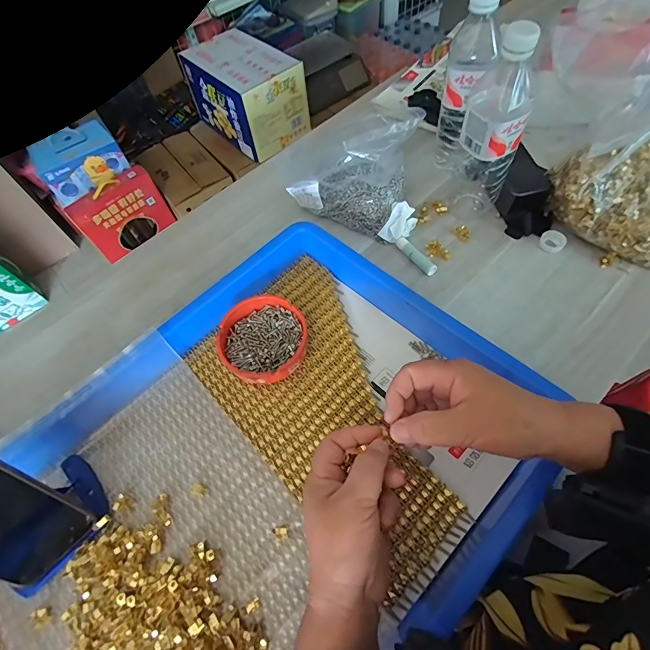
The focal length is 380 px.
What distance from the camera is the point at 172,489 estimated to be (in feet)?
1.219

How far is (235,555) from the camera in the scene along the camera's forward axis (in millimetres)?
338

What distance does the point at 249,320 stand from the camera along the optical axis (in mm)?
445

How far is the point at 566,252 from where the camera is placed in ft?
1.653

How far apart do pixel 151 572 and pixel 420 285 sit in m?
0.427

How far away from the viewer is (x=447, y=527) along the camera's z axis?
0.335 m

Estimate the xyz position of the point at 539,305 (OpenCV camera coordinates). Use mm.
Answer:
(267, -24, 472)

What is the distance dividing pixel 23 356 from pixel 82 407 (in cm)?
21.0

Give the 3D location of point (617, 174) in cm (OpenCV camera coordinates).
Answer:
(34.8, -17.9, 45.1)

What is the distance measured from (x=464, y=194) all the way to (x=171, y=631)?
595 millimetres

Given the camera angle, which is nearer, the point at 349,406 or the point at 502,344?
the point at 349,406

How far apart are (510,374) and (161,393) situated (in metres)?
0.365

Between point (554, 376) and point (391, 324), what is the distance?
0.610 ft

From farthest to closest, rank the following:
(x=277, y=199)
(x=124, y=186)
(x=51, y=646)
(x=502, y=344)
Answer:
(x=124, y=186) → (x=277, y=199) → (x=502, y=344) → (x=51, y=646)

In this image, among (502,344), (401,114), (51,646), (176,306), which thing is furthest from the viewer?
(401,114)

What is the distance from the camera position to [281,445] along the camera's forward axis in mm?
386

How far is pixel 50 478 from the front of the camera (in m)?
0.375

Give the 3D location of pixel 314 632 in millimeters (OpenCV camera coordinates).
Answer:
(-6, 189, 232)

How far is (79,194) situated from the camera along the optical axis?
1341mm

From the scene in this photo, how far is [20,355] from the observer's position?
51.0 centimetres

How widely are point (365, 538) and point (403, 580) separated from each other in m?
0.111

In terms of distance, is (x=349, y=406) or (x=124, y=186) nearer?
(x=349, y=406)

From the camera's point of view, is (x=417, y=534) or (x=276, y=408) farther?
(x=276, y=408)
